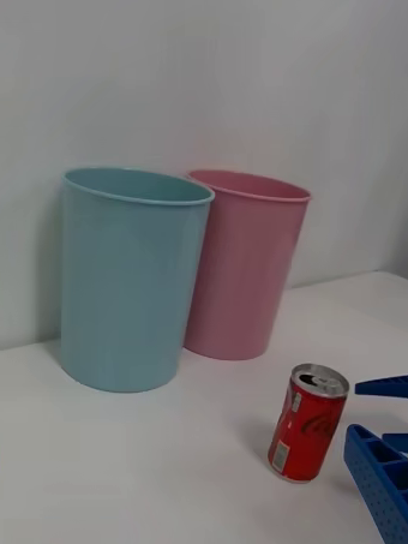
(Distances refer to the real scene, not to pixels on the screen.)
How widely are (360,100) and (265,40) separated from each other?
0.829 ft

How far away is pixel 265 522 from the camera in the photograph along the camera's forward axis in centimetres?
37.6

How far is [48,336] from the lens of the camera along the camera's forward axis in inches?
23.62

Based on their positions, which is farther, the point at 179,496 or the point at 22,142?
the point at 22,142

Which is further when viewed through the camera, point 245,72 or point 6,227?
point 245,72

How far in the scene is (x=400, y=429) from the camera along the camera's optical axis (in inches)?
20.70

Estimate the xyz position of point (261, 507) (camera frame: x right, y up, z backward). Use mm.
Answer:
(49, -201, -391)

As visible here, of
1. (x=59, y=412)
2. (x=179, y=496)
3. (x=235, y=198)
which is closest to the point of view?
(x=179, y=496)

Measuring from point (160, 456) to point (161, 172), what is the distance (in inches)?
13.69

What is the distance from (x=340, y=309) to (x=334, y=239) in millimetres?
159

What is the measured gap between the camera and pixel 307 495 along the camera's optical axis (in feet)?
1.366

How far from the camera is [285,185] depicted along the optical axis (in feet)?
2.204

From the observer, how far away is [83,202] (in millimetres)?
449

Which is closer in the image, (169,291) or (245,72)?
(169,291)

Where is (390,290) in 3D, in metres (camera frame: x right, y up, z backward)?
(0.383, -0.039, -0.992)

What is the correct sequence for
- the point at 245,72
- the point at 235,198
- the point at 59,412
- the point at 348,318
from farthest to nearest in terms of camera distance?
1. the point at 348,318
2. the point at 245,72
3. the point at 235,198
4. the point at 59,412

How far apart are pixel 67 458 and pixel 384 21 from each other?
809 mm

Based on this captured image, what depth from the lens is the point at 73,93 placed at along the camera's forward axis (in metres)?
0.523

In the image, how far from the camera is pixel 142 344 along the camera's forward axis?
1.628 feet

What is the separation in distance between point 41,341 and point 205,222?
26.5cm

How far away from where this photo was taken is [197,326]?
62.2 centimetres

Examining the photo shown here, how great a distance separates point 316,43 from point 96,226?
0.487 meters

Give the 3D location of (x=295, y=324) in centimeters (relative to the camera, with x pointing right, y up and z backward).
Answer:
(14.8, -8.6, -77.0)
